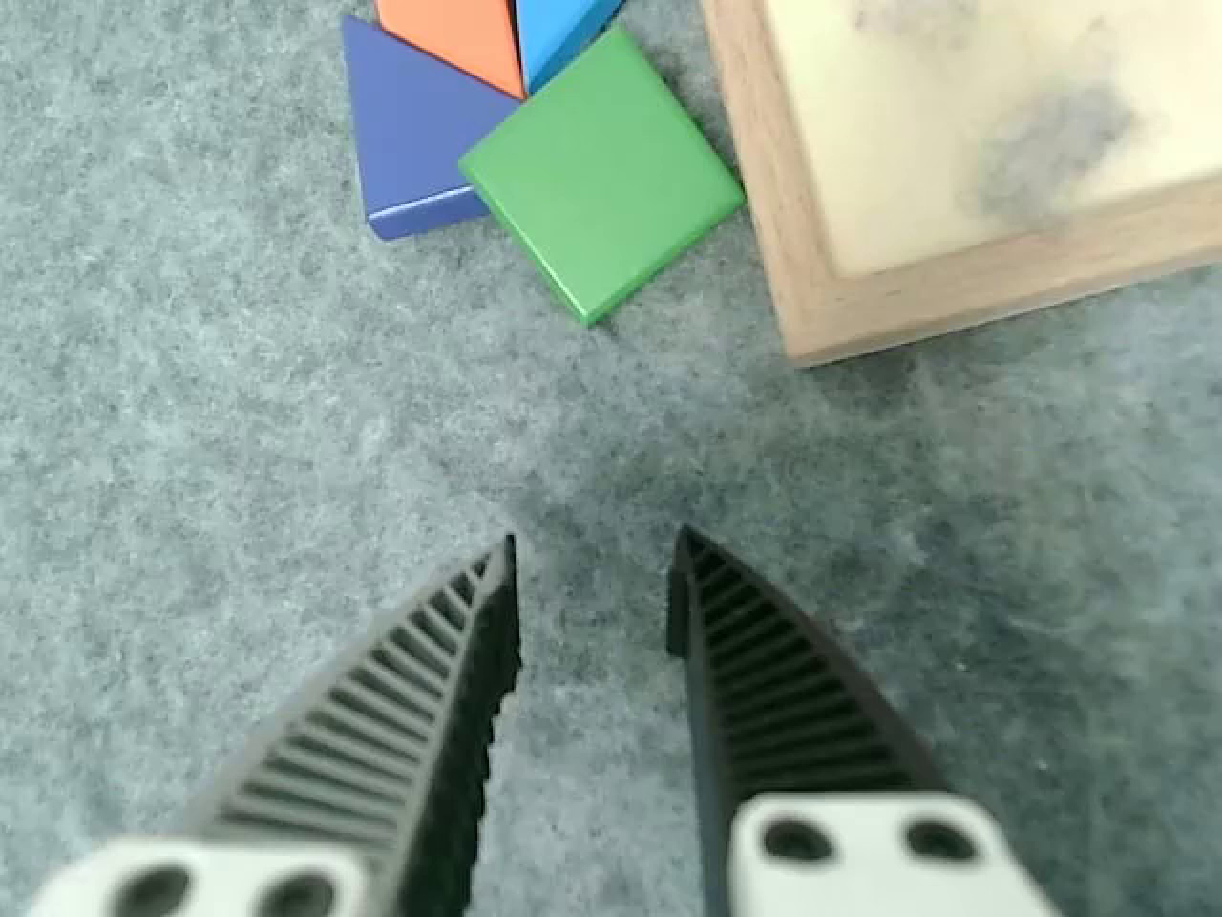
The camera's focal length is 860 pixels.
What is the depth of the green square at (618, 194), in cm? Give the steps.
True size ≈ 3.5 cm
Edges: (537, 94), (671, 259)
Apparent size = sqrt((671 - 537)^2 + (259 - 94)^2) = 213 px
Depth = focal length * true size / apparent size = 860 * 3.5 / 213 = 14.1 cm
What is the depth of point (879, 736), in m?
0.088
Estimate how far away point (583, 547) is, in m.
0.147
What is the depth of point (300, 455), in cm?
16.3
